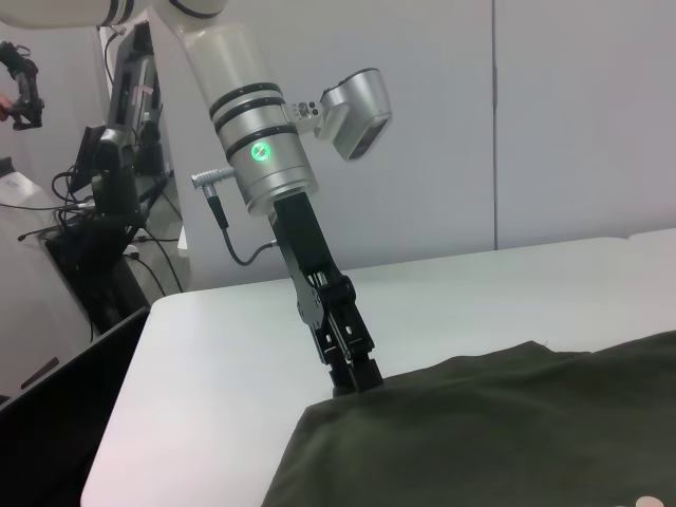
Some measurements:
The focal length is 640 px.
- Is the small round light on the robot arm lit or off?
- The light is lit and glowing green.
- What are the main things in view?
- Robot arm, black gripper, dark green cloth, white table, cables
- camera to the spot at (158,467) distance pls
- 43.6cm
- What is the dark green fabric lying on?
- The white table
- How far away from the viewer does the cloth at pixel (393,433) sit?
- 43.5cm
